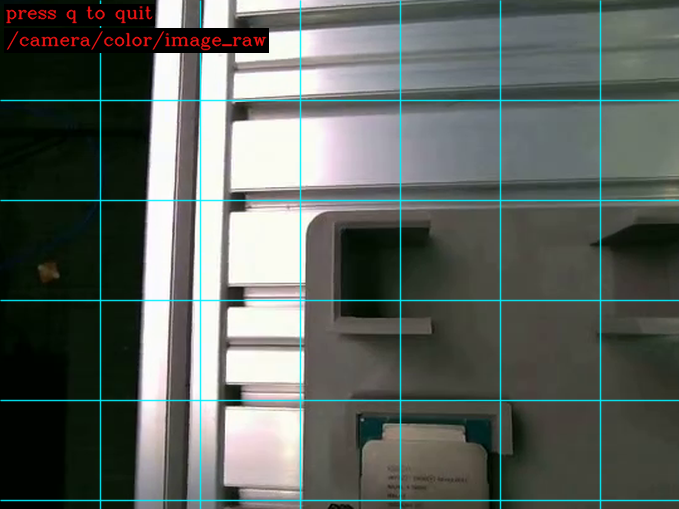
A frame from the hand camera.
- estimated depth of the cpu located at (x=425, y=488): 169 millimetres
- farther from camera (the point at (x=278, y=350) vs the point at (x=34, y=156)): the point at (x=34, y=156)
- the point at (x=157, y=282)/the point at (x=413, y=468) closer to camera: the point at (x=413, y=468)
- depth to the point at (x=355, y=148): 203 millimetres
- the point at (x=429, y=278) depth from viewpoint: 187 millimetres
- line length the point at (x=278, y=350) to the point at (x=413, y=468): 67 millimetres
